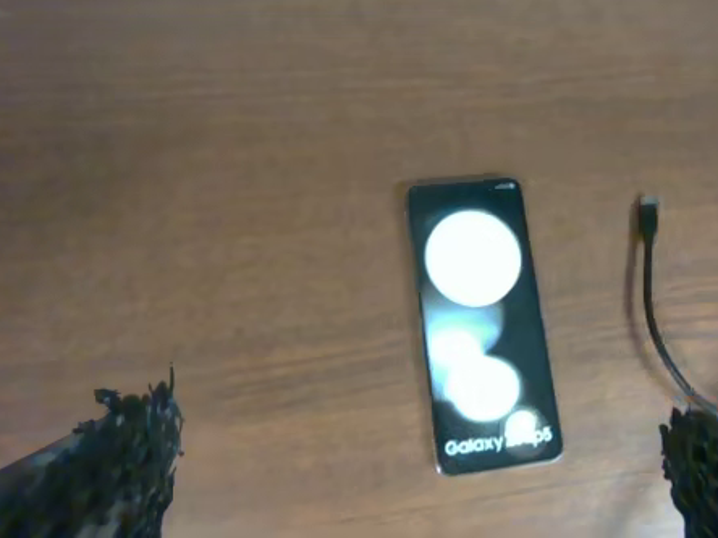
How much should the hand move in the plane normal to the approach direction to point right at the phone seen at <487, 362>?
Right: 1.2 inches, then down: 4.5 inches.
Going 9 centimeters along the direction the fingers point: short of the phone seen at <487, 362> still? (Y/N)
Y.
